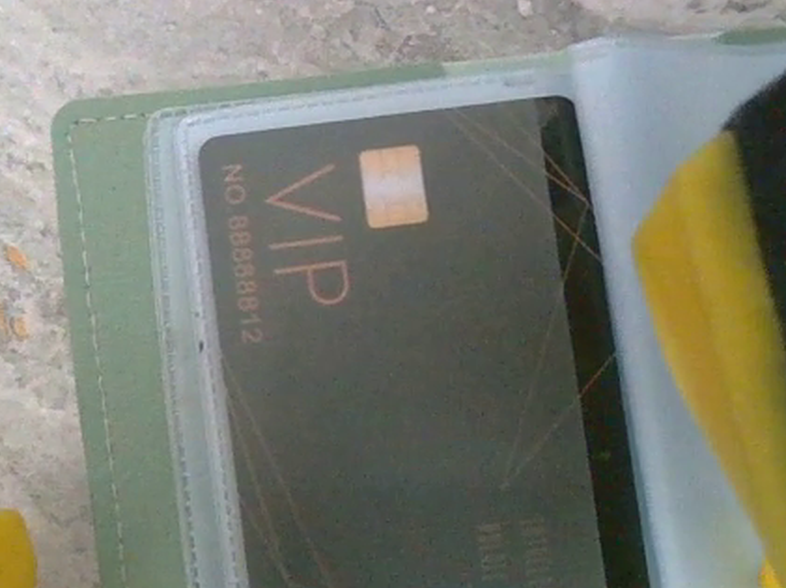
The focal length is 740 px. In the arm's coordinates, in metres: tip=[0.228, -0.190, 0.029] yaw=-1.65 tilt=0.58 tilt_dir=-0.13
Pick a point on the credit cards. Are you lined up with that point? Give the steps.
Credit cards: at (415, 447)
Where the gripper would land: (395, 544)
Gap right in the picture: about 0.003 m
Gap up in the picture: about 0.012 m
Picture right, in the arm's axes = (cos(yaw), sin(yaw)) = (cos(-1.65), sin(-1.65)) = (-0.079, -0.997)
Picture up, in the arm's axes = (-sin(yaw), cos(yaw)) = (0.997, -0.079)
Move = gap right * picture right + gap up * picture up = 0.003 * (-0.079, -0.997) + 0.012 * (0.997, -0.079) = (0.012, -0.004) m
Target = tip + move = (0.228, -0.190) + (0.012, -0.004) = (0.240, -0.194) m
Distance to move = sqrt(0.012^2 + (-0.004)^2) = 0.013 m
Lined up (within 0.02 m)? 0.013 < 0.02, so yes
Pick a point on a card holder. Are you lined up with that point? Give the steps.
Card holder: at (116, 389)
Where the gripper would land: (395, 544)
Gap right in the picture: about -0.040 m
Gap up in the picture: about 0.020 m
Picture right, in the arm's axes = (cos(yaw), sin(yaw)) = (cos(-1.65), sin(-1.65)) = (-0.079, -0.997)
Picture up, in the arm's axes = (-sin(yaw), cos(yaw)) = (0.997, -0.079)
Move = gap right * picture right + gap up * picture up = -0.040 * (-0.079, -0.997) + 0.020 * (0.997, -0.079) = (0.023, 0.038) m
Target = tip + move = (0.228, -0.190) + (0.023, 0.038) = (0.251, -0.152) m
Distance to move = sqrt(0.023^2 + 0.038^2) = 0.044 m
Lined up (within 0.02 m)? 0.044 >= 0.02, so no
